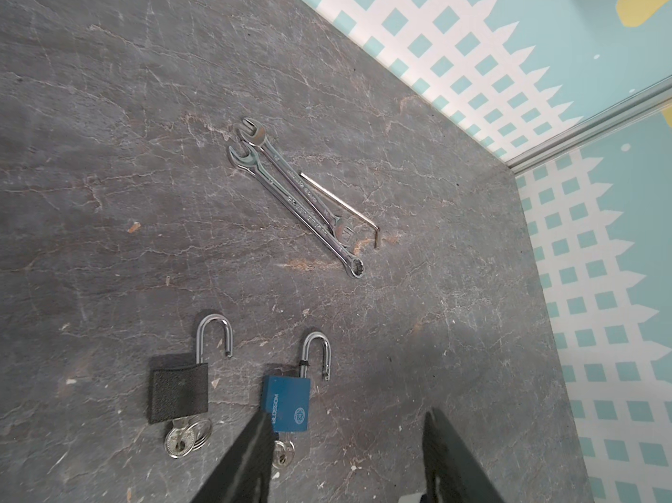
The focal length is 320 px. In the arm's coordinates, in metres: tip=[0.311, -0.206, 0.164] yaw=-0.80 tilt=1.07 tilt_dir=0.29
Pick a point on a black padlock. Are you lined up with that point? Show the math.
Black padlock: pixel (179, 389)
Where the gripper would land if it went straight down: (190, 418)
Gap right in the image ~ -0.009 m
Gap up in the image ~ 0.015 m
Image right, in the arm's axes = (cos(yaw), sin(yaw)) = (cos(-0.80), sin(-0.80)) = (0.697, -0.717)
Image up, in the arm's axes = (-sin(yaw), cos(yaw)) = (0.717, 0.697)
Move = gap right * image right + gap up * image up = -0.009 * (0.697, -0.717) + 0.015 * (0.717, 0.697) = (0.004, 0.017) m
Goal = tip + move = (0.311, -0.206) + (0.004, 0.017) = (0.315, -0.189) m
Distance to move = sqrt(0.004**2 + 0.017**2) = 0.017 m
Lined up (within 0.02 m)? 0.017 < 0.02, so yes
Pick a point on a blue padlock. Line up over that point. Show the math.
Blue padlock: pixel (285, 403)
Where the gripper would land if it went straight down: (190, 418)
Gap right in the image ~ 0.064 m
Gap up in the image ~ 0.007 m
Image right, in the arm's axes = (cos(yaw), sin(yaw)) = (cos(-0.80), sin(-0.80)) = (0.697, -0.717)
Image up, in the arm's axes = (-sin(yaw), cos(yaw)) = (0.717, 0.697)
Move = gap right * image right + gap up * image up = 0.064 * (0.697, -0.717) + 0.007 * (0.717, 0.697) = (0.050, -0.041) m
Goal = tip + move = (0.311, -0.206) + (0.050, -0.041) = (0.361, -0.247) m
Distance to move = sqrt(0.050**2 + (-0.041)**2) = 0.065 m
Lined up before moving (within 0.02 m)? 0.065 >= 0.02, so no
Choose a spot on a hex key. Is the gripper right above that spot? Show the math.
Hex key: pixel (340, 201)
Where the gripper would land if it went straight down: (190, 418)
Gap right in the image ~ 0.120 m
Gap up in the image ~ 0.193 m
Image right, in the arm's axes = (cos(yaw), sin(yaw)) = (cos(-0.80), sin(-0.80)) = (0.697, -0.717)
Image up, in the arm's axes = (-sin(yaw), cos(yaw)) = (0.717, 0.697)
Move = gap right * image right + gap up * image up = 0.120 * (0.697, -0.717) + 0.193 * (0.717, 0.697) = (0.222, 0.048) m
Goal = tip + move = (0.311, -0.206) + (0.222, 0.048) = (0.533, -0.158) m
Distance to move = sqrt(0.222**2 + 0.048**2) = 0.227 m
Lined up (within 0.02 m)? 0.227 >= 0.02, so no
